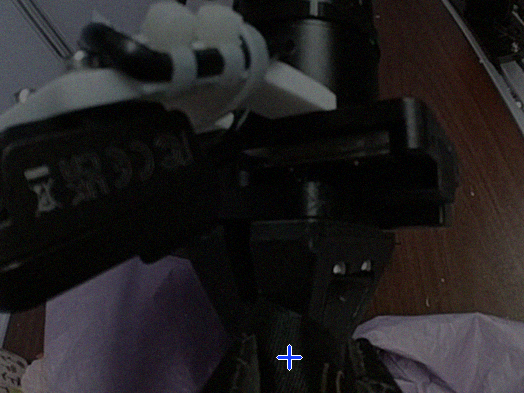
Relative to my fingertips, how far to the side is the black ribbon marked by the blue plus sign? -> Left by 0.3 cm
